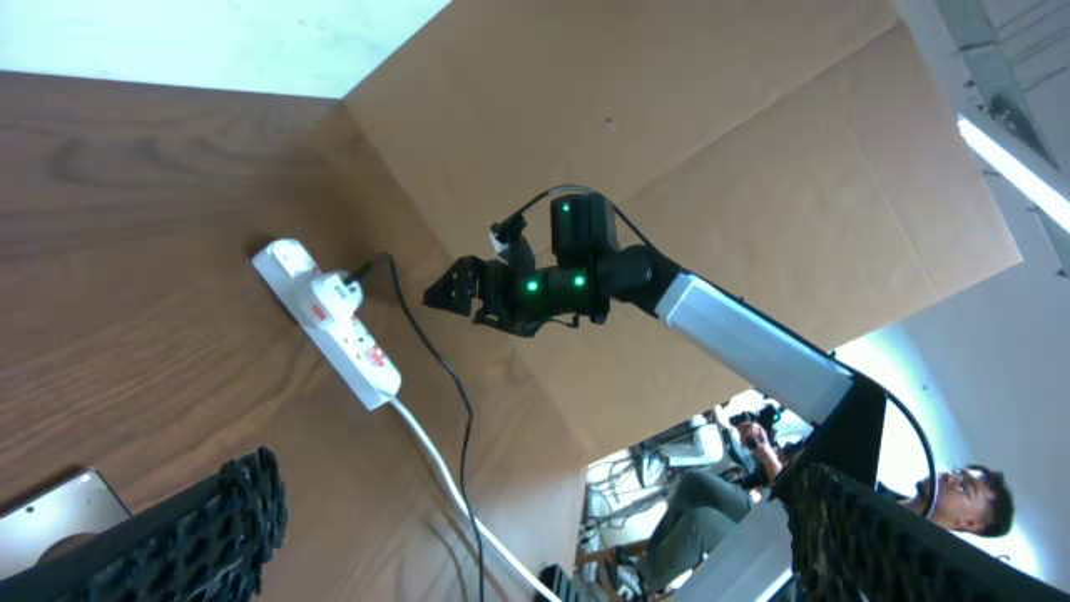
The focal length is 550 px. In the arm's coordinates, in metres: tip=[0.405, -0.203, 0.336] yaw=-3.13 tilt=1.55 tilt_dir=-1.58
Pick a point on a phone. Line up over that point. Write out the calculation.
Phone: at (79, 509)
Where the gripper would land: below the picture
Gap right in the picture ≈ -0.017 m
Gap up in the picture ≈ 0.154 m
Picture right, in the arm's axes = (cos(yaw), sin(yaw)) = (cos(-3.13), sin(-3.13)) = (-1.000, -0.012)
Picture up, in the arm's axes = (-sin(yaw), cos(yaw)) = (0.012, -1.000)
Move = gap right × picture right + gap up × picture up = -0.017 × (-1.000, -0.012) + 0.154 × (0.012, -1.000) = (0.019, -0.154) m
New position = tip + move = (0.405, -0.203) + (0.019, -0.154) = (0.424, -0.357) m
Length of the move = √(0.019² + (-0.154)²) = 0.155 m
Already lined up (within 0.02 m)? 0.155 ≥ 0.02, so no
